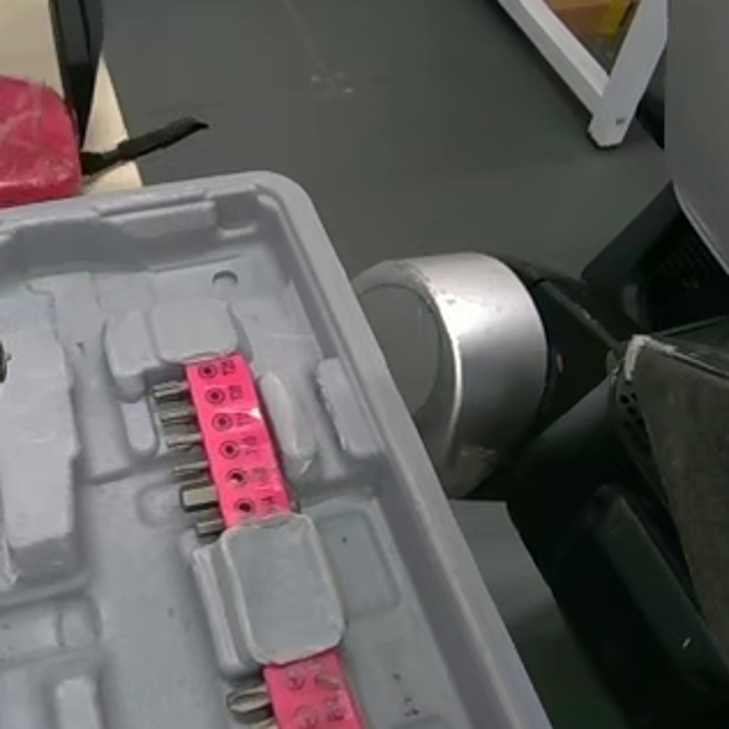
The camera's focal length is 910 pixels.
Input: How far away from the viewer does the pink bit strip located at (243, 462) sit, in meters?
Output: About 0.218 meters.
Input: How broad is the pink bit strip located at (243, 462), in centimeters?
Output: The pink bit strip located at (243, 462): about 1.6 centimeters.
